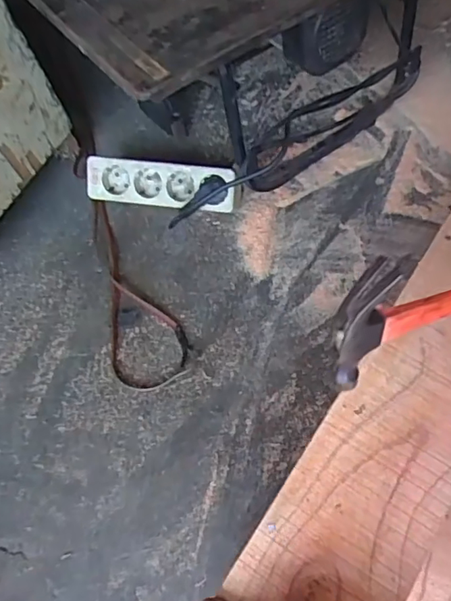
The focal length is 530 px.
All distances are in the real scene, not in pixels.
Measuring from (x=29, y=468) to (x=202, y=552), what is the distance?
0.685ft

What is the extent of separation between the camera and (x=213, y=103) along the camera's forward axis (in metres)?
0.821

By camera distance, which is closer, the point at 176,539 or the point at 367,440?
the point at 367,440

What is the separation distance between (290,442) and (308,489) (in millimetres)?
155

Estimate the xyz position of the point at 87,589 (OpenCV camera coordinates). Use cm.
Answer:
(-12.9, 27.6, 51.6)

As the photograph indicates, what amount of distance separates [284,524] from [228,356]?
25.1 cm

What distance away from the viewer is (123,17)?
0.555m

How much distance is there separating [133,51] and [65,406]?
0.377 m

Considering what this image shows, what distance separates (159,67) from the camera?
1.648 ft

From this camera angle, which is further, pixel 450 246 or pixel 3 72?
pixel 3 72

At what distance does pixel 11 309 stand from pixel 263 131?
0.423 metres

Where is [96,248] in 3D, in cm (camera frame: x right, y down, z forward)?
(-16.2, -6.6, 70.6)

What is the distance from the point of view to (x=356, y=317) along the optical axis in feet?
1.068

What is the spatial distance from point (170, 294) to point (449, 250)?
0.338 m

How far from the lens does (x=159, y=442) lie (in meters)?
0.576

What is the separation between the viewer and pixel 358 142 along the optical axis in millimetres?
749

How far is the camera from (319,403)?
0.572 m

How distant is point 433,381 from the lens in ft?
1.423

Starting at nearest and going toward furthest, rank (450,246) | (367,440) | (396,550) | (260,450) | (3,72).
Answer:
(396,550)
(367,440)
(450,246)
(260,450)
(3,72)

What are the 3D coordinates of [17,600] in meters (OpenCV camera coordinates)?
(-0.195, 0.286, 0.523)

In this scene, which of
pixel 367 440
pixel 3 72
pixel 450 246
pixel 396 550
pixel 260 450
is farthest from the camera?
pixel 3 72

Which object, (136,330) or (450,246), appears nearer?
(450,246)

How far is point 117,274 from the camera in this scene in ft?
2.262
